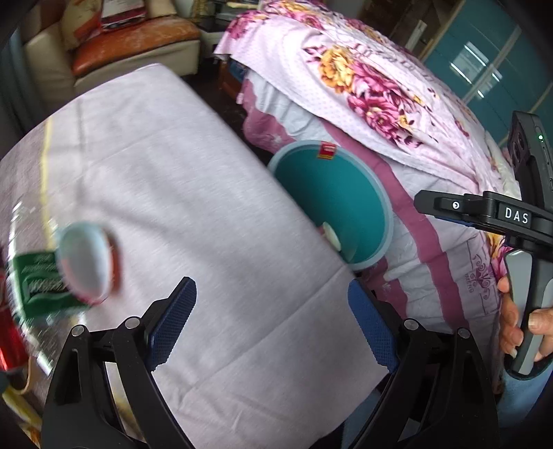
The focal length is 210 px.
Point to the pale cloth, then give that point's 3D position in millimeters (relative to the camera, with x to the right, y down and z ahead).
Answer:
(207,207), at (-60, -17, 196)

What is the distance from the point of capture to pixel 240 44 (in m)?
0.454

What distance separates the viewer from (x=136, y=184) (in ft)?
0.609

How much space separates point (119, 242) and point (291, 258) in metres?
0.163

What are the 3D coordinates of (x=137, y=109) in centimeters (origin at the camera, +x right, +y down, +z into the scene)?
(-19.3, -16.7, 22.8)

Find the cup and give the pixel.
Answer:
(332, 238)

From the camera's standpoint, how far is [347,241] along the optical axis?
17.44 inches

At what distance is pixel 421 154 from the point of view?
303 millimetres

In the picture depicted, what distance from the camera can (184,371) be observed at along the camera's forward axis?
0.430 feet

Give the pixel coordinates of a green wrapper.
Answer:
(38, 287)

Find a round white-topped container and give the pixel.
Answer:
(86, 263)

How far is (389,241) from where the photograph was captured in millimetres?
311

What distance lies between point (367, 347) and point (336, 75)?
467 millimetres

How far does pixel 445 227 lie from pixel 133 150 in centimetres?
53.2

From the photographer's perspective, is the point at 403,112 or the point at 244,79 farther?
the point at 244,79

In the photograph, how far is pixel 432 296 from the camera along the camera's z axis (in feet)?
1.287

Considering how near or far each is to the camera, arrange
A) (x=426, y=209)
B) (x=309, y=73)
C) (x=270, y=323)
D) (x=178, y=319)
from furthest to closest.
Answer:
1. (x=309, y=73)
2. (x=270, y=323)
3. (x=426, y=209)
4. (x=178, y=319)

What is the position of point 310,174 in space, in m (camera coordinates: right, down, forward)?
(0.082, -0.104, 0.422)

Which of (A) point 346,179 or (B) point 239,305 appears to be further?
(A) point 346,179

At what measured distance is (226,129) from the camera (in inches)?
9.61

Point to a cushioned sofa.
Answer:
[131, 38]

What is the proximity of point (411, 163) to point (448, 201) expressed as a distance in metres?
0.256
